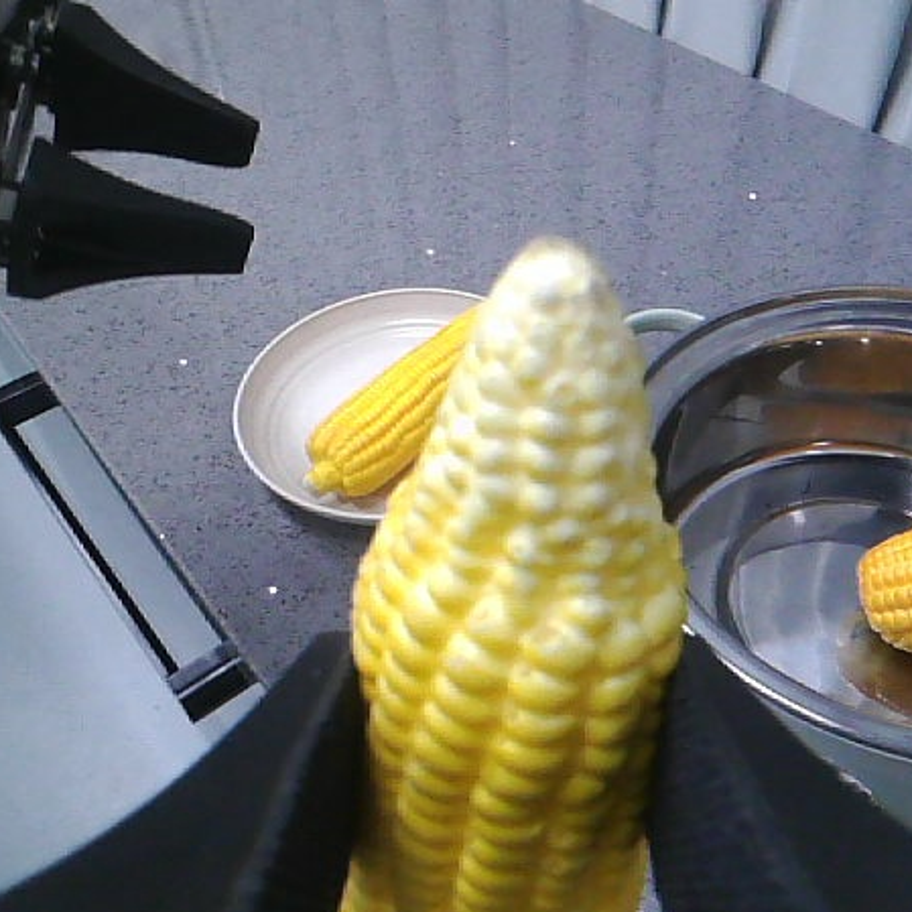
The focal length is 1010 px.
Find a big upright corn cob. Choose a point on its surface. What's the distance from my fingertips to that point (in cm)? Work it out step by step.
Where the fingertips would meet: pixel (510, 706), depth ~ 12.0 cm
Big upright corn cob: pixel (516, 610), depth ~ 9.7 cm
Ahead = object depth - fingertip depth = 9.7 - 12.0 = -2.3 cm
Right of the fingertips ~ 0.1 cm
Down from the fingertips ~ -1.5 cm
Distance = sqrt(ahead**2 + right**2 + down**2) = sqrt((-2.3)**2 + 0.1**2 + (-1.5)**2) = 2.7 cm
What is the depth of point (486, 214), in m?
0.77
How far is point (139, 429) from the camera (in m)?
0.62
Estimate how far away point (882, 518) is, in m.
0.49
